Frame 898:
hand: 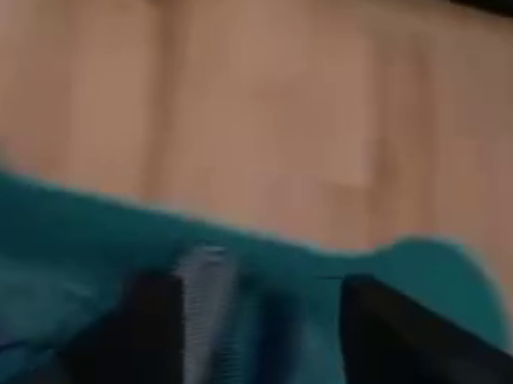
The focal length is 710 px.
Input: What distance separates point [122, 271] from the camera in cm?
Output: 35.3 centimetres
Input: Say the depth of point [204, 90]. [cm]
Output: 42.7 centimetres
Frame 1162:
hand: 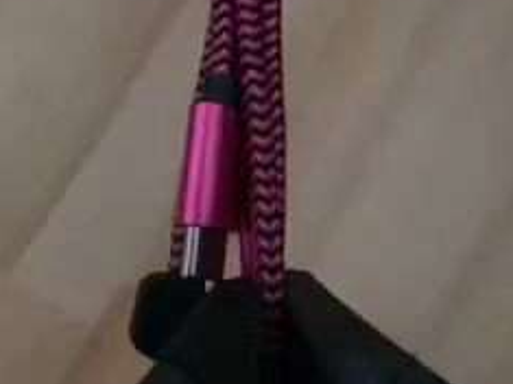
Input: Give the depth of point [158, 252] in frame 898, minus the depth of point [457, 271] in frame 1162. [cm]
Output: 17.8 centimetres
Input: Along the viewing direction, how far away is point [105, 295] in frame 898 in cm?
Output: 35.2 centimetres
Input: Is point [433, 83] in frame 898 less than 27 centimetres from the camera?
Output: no
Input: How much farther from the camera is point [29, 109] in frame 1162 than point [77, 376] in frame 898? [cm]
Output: 8.1 centimetres
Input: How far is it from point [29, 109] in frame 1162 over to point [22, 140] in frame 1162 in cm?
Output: 0.7 centimetres
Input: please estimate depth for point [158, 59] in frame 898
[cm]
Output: 42.4 centimetres
